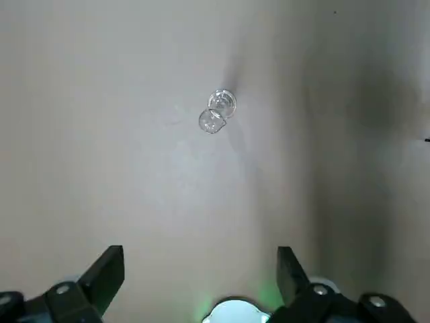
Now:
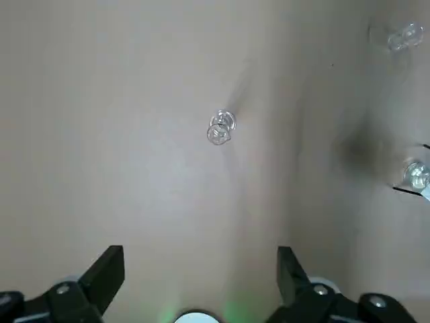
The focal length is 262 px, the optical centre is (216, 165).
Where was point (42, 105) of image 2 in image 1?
[35, 119]
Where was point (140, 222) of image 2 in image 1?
[156, 220]
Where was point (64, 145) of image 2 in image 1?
[65, 156]
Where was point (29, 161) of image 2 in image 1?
[35, 177]
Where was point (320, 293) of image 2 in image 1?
on the gripper
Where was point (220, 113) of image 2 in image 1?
[217, 93]
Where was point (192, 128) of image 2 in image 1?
[190, 116]
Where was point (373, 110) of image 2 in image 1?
[393, 58]
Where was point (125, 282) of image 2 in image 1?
[153, 280]
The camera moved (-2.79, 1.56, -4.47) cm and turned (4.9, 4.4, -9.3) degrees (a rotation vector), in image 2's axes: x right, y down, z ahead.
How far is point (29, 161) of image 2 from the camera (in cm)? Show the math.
In image 1: (35, 177)
Lens distortion: small
With the camera's turn undone = (35, 177) rotated by (-4.9, -4.4, 9.3) degrees = (2, 168)
Shift in x = 2 - 29 = -27 px
Pixels from centre = 2 - 216 = -214 px
Depth = (focal length · move right - pixels from centre · move ahead) / shift = (262 · (-2.79) - (-214) · (-4.47)) / (-27) = (-730.98 - 956.58) / (-27) = -1687.56 / (-27) = 62.5 cm
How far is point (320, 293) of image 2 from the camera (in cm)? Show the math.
In image 1: it moves with the camera, so can't triangulate
Estimated depth ≈ 9.4 cm
